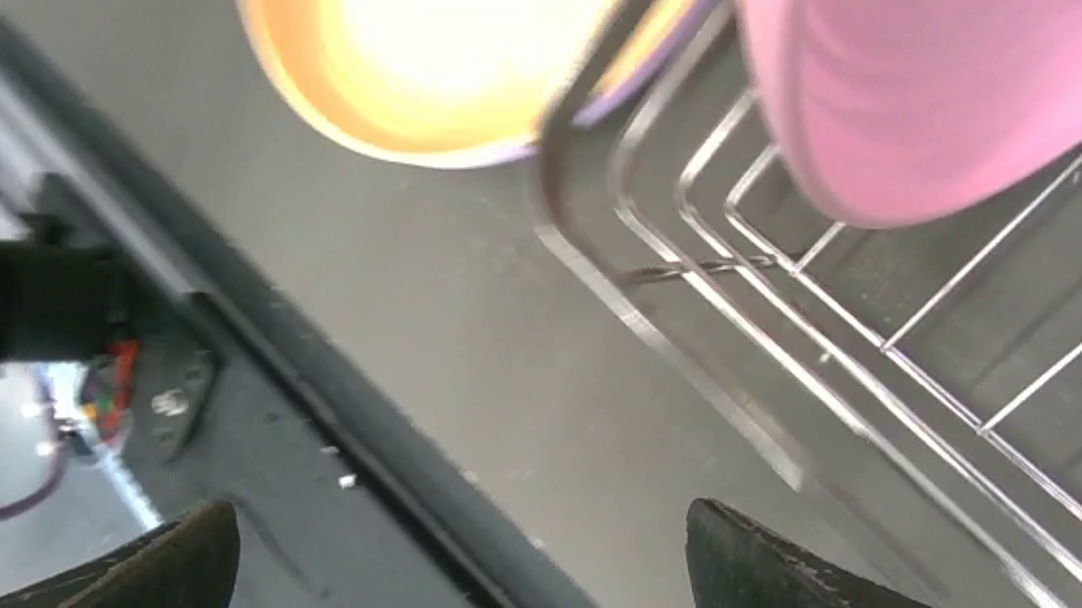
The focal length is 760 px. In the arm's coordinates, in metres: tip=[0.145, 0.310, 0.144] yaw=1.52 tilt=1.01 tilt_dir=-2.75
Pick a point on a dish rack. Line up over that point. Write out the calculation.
Dish rack: at (927, 399)
Going straight down, the gripper lands at: (676, 475)
Gap right in the picture ≈ 0.073 m
Gap up in the picture ≈ 0.025 m
Picture right, in the arm's axes = (cos(yaw), sin(yaw)) = (cos(1.52), sin(1.52)) = (0.051, 0.999)
Picture up, in the arm's axes = (-sin(yaw), cos(yaw)) = (-0.999, 0.051)
Move = gap right × picture right + gap up × picture up = 0.073 × (0.051, 0.999) + 0.025 × (-0.999, 0.051) = (-0.021, 0.074) m
Target = tip + move = (0.145, 0.310) + (-0.021, 0.074) = (0.124, 0.384) m
Length of the move = √((-0.021)² + 0.074²) = 0.077 m
Lined up already (within 0.02 m)? 0.077 ≥ 0.02, so no
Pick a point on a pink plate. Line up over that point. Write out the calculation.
Pink plate: at (927, 72)
Going straight down, the gripper lands at: (676, 475)
Gap right in the picture ≈ 0.078 m
Gap up in the picture ≈ 0.078 m
Picture right, in the arm's axes = (cos(yaw), sin(yaw)) = (cos(1.52), sin(1.52)) = (0.051, 0.999)
Picture up, in the arm's axes = (-sin(yaw), cos(yaw)) = (-0.999, 0.051)
Move = gap right × picture right + gap up × picture up = 0.078 × (0.051, 0.999) + 0.078 × (-0.999, 0.051) = (-0.074, 0.082) m
Target = tip + move = (0.145, 0.310) + (-0.074, 0.082) = (0.071, 0.392) m
Length of the move = √((-0.074)² + 0.082²) = 0.110 m
Lined up already (within 0.02 m)? 0.110 ≥ 0.02, so no
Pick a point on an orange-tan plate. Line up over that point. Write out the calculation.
Orange-tan plate: at (427, 56)
Going straight down, the gripper lands at: (676, 475)
Gap right in the picture ≈ -0.092 m
Gap up in the picture ≈ 0.158 m
Picture right, in the arm's axes = (cos(yaw), sin(yaw)) = (cos(1.52), sin(1.52)) = (0.051, 0.999)
Picture up, in the arm's axes = (-sin(yaw), cos(yaw)) = (-0.999, 0.051)
Move = gap right × picture right + gap up × picture up = -0.092 × (0.051, 0.999) + 0.158 × (-0.999, 0.051) = (-0.163, -0.084) m
Target = tip + move = (0.145, 0.310) + (-0.163, -0.084) = (-0.018, 0.226) m
Length of the move = √((-0.163)² + (-0.084)²) = 0.183 m
Lined up already (within 0.02 m)? 0.183 ≥ 0.02, so no
